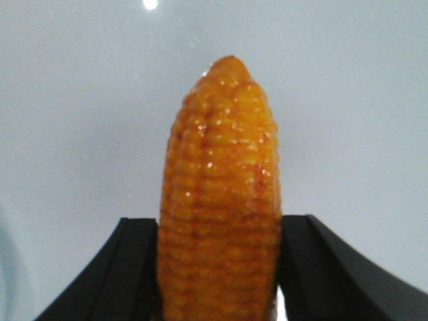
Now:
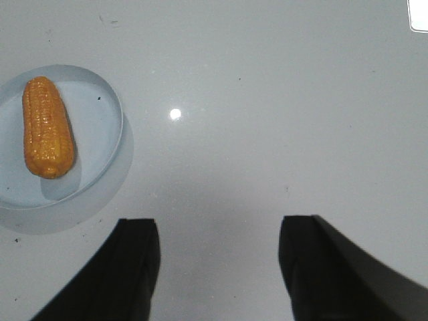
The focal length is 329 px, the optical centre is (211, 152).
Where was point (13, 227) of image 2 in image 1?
out of view
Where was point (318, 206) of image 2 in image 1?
out of view
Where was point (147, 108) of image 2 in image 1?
[43, 229]
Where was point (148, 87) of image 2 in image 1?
[41, 185]
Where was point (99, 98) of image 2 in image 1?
out of view
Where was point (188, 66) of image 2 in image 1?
[112, 137]
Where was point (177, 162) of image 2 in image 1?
out of view
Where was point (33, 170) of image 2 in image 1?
out of view
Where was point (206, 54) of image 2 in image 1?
[146, 110]
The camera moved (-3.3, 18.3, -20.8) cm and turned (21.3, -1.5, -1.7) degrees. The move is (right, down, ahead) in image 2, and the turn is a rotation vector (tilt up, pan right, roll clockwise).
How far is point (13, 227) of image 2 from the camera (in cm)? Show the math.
In image 1: out of view, so can't triangulate
Estimated depth ≈ 35.2 cm
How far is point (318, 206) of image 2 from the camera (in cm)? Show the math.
In image 1: out of view, so can't triangulate
Estimated depth ≈ 34.3 cm
